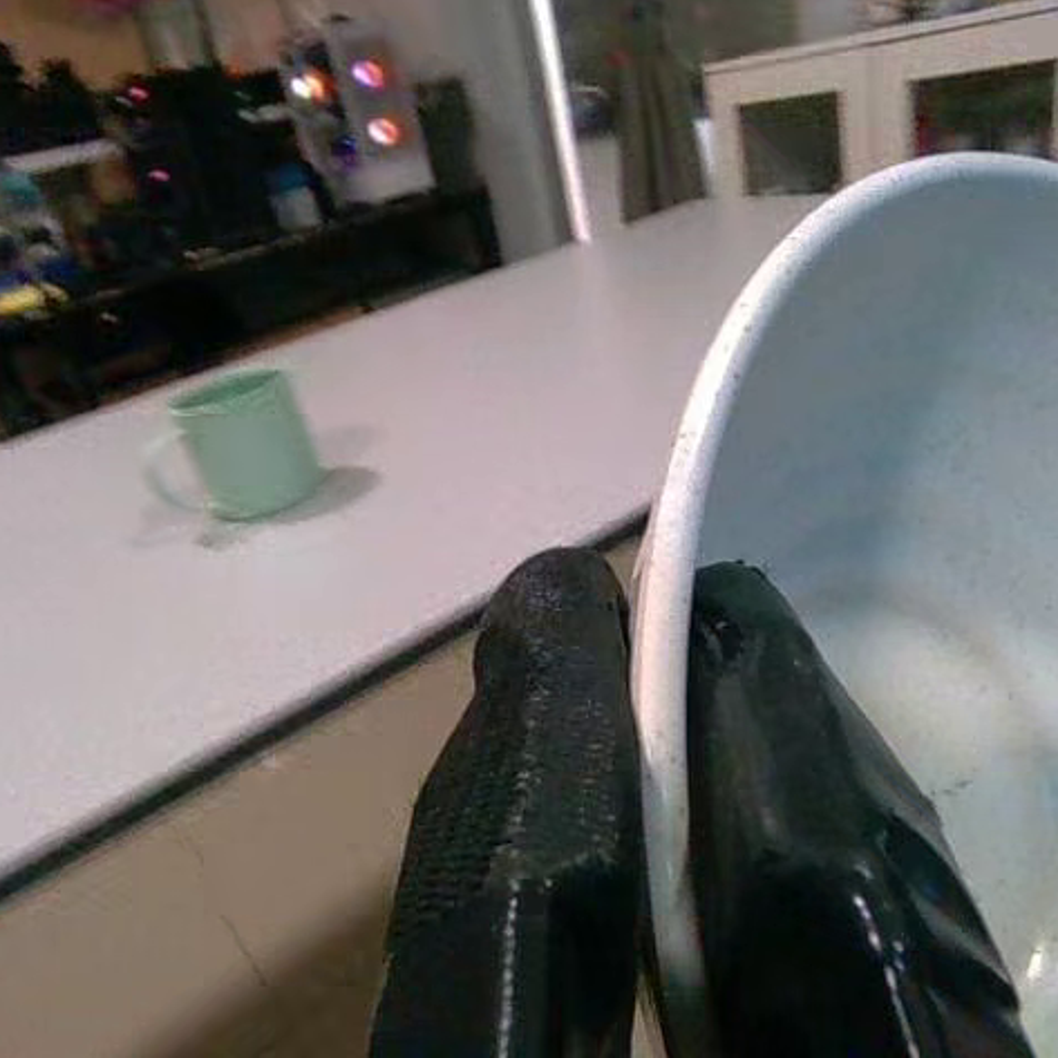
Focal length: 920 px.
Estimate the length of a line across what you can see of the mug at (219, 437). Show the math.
Physical size: about 8.9 cm
Edges: (201, 387), (250, 517)
Apparent size = sqrt((250 - 201)^2 + (517 - 387)^2) = 139 px
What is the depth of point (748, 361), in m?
0.08
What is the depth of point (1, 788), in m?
0.37
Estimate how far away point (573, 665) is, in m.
0.07
